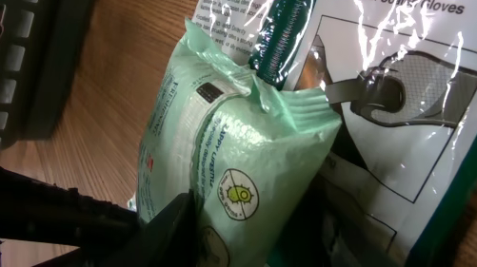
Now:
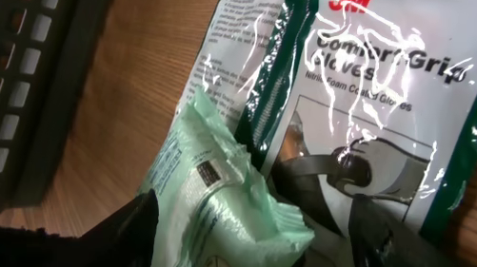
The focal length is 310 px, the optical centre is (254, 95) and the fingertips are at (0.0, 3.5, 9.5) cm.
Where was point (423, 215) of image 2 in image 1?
[470, 139]
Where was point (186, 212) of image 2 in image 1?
[187, 139]
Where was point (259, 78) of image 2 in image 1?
[275, 2]
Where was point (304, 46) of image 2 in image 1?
out of view
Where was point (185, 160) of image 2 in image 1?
[182, 89]
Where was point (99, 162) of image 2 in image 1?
[107, 97]
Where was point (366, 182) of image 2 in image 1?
[398, 107]
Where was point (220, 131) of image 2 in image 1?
[219, 60]
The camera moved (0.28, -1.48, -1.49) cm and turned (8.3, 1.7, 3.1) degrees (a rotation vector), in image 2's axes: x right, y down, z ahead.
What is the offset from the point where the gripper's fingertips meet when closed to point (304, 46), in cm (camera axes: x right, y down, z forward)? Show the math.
Same point in image 1: out of view, so can't triangulate
Depth by eye ≈ 12.0 cm
Right of the camera = (x − centre x) × depth / focal length = (304 − 254) × 12.0 / 310 = 1.9 cm
Down from the camera = (y − centre y) × depth / focal length = (46 − 95) × 12.0 / 310 = -1.9 cm
Offset = (right, down, depth) − fingertips = (1.9, -1.9, 12.0) − (0.0, 3.5, 9.5) = (1.9, -5.4, 2.5) cm
Between the fingers? no
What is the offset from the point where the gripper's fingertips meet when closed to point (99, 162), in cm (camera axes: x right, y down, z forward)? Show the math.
Same point in image 1: (107, 97)
Lens distortion: small, but the parallax is too slight for a reliable depth
Depth by eye ≈ 26.3 cm
Right of the camera = (x − centre x) × depth / focal length = (99 − 254) × 26.3 / 310 = -13.2 cm
Down from the camera = (y − centre y) × depth / focal length = (162 − 95) × 26.3 / 310 = 5.7 cm
Offset = (right, down, depth) − fingertips = (-13.2, 5.7, 26.3) − (0.0, 3.5, 9.5) = (-13.2, 2.2, 16.8) cm
Between the fingers? no
